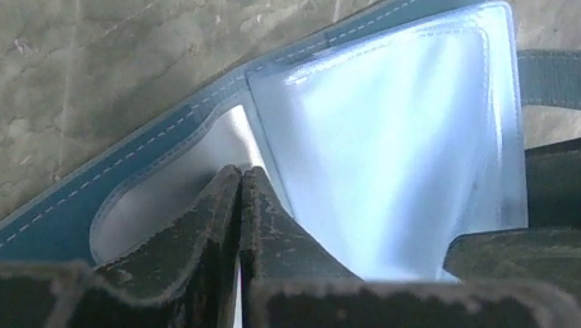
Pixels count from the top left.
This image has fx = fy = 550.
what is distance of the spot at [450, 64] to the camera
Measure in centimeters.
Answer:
15.0cm
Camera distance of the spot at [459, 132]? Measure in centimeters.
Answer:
15.7cm
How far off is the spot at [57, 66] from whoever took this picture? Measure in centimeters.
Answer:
11.3cm
